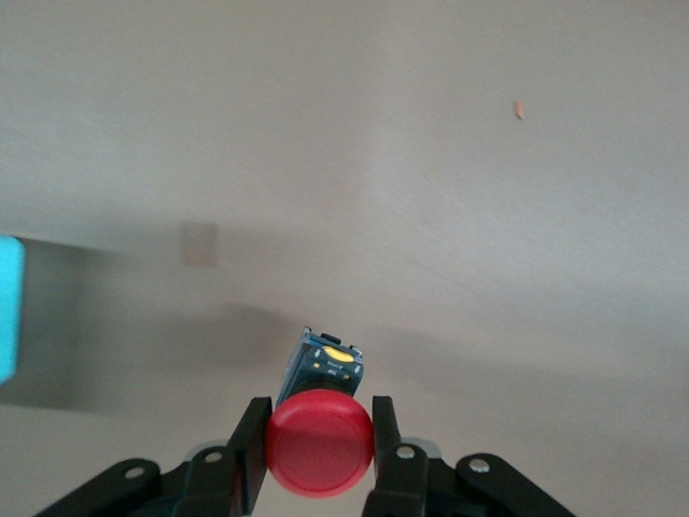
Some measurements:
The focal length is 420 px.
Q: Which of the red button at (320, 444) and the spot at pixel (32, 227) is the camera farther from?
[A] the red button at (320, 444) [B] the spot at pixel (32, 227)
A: [B]
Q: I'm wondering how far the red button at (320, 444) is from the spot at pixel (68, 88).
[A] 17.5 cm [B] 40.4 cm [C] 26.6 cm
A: [C]
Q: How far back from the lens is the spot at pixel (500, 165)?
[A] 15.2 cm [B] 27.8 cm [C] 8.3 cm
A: [B]
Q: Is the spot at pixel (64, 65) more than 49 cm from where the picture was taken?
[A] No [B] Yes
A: [A]
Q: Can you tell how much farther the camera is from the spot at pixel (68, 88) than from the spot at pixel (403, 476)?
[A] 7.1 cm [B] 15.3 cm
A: [B]
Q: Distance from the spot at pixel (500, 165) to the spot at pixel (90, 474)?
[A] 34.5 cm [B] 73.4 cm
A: [A]
